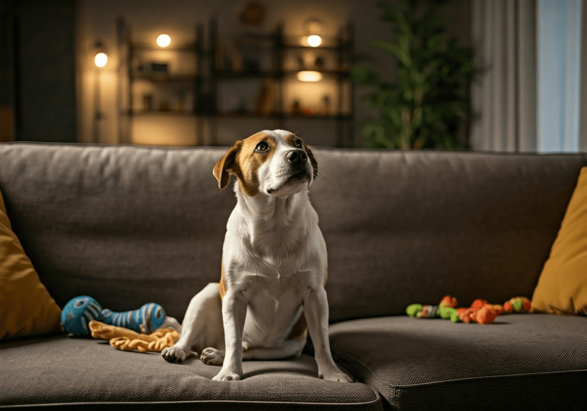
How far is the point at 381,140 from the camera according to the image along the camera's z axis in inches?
171

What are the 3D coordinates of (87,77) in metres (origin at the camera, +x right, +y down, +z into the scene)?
(-2.22, -1.38, 5.54)

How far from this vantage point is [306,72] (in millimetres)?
5562

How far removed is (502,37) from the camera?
3.94 m

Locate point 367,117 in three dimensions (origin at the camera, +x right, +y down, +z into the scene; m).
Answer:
(0.83, -0.99, 5.77)

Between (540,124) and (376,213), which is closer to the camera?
(376,213)

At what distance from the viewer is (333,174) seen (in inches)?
72.6

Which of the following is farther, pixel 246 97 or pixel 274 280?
pixel 246 97

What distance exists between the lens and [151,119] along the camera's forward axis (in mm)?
5605

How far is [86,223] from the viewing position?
5.59 feet

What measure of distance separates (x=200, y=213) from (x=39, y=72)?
4.43 m

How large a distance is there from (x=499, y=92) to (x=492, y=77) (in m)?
0.19

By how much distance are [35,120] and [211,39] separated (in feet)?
6.57

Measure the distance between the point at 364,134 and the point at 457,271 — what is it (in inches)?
106

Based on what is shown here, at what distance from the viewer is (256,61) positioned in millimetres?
5465

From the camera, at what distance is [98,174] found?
1.75 m

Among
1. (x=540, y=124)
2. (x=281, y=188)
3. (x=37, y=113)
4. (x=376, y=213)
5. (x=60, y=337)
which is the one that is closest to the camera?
(x=281, y=188)

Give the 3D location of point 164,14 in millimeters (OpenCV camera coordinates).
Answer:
(-1399, -2070, 5570)

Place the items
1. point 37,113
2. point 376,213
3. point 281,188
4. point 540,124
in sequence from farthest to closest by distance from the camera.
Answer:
point 37,113 > point 540,124 > point 376,213 > point 281,188

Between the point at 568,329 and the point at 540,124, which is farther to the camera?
the point at 540,124

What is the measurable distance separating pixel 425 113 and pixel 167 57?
2.94 meters

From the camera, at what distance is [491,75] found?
4.07m

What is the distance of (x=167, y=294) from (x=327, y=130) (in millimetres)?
4313
